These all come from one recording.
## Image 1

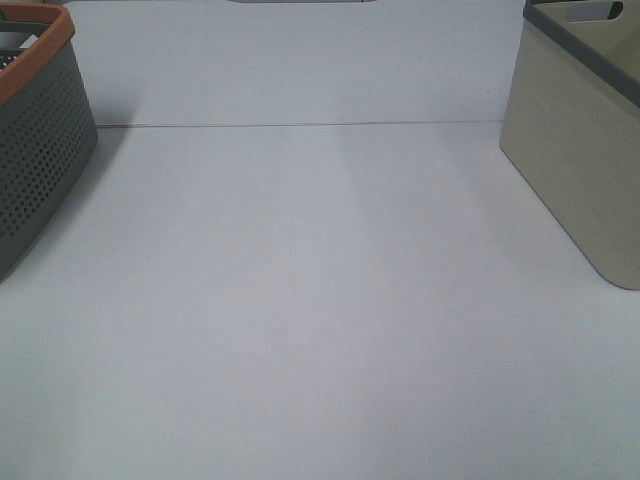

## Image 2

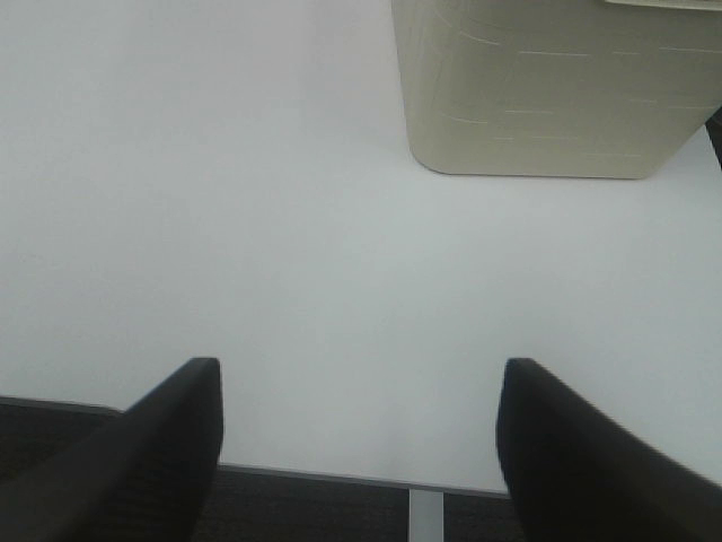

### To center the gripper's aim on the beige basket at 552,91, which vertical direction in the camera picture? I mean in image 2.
Up, in the image.

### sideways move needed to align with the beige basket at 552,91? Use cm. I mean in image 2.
I'd say 12.1 centimeters to the right.

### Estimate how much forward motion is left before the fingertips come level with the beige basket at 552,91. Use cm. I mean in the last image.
Looks like 25.1 centimeters.

